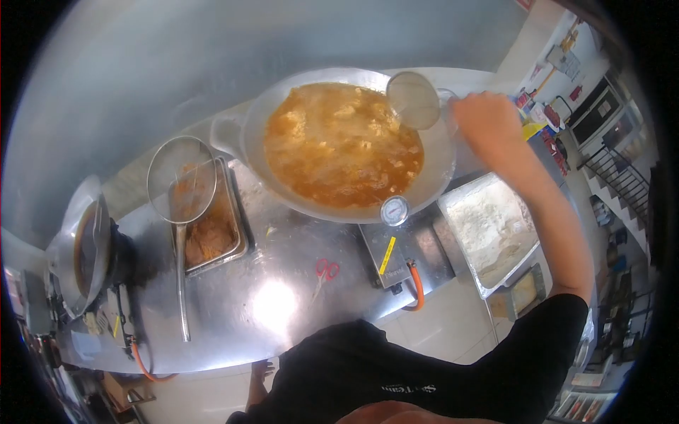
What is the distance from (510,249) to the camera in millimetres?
645

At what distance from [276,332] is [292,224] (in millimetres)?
343

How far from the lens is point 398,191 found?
486 millimetres

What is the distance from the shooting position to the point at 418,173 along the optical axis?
1.658 feet

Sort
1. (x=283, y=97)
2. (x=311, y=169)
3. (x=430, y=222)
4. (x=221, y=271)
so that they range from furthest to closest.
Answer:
(x=430, y=222) → (x=221, y=271) → (x=283, y=97) → (x=311, y=169)

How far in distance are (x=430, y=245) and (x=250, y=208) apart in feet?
2.065

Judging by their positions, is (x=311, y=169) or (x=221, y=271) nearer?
(x=311, y=169)

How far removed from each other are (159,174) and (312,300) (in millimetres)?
729

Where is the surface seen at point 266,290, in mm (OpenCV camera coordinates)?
(-198, 223, 602)

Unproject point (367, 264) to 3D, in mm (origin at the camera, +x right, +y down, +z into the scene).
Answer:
(108, 150, 658)

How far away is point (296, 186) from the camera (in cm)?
46.7

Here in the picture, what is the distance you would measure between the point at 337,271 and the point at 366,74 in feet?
1.994

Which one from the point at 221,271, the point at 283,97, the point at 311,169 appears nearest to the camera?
the point at 311,169

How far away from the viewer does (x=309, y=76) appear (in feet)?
1.864

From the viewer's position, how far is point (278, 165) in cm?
48.1

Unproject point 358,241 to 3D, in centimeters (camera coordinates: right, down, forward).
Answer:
(8.3, 8.0, 67.9)

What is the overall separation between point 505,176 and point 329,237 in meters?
0.540

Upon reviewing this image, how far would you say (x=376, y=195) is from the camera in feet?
1.568

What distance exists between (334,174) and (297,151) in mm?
106

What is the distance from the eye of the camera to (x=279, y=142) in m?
0.497

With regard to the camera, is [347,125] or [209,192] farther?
[209,192]

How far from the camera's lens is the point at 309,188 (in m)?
0.467
